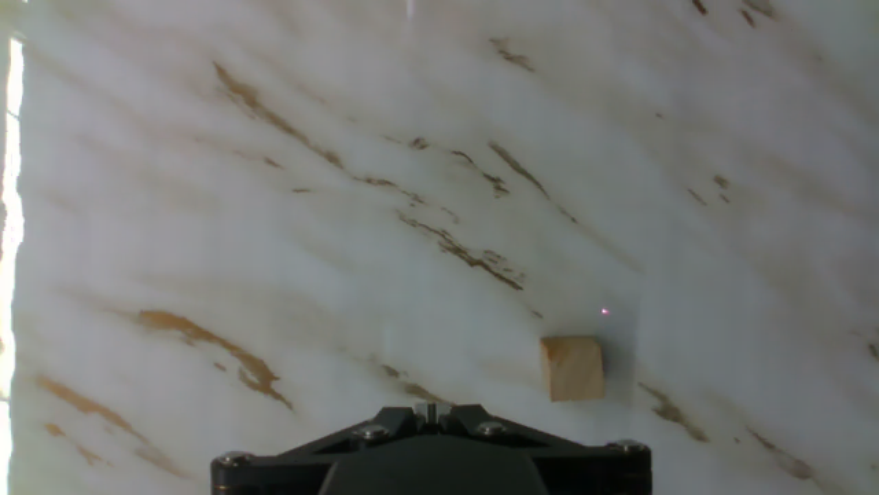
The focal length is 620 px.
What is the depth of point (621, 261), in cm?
37.9
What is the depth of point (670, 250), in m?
0.38
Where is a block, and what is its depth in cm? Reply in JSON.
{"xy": [569, 352], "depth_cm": 35.6}
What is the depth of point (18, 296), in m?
0.37
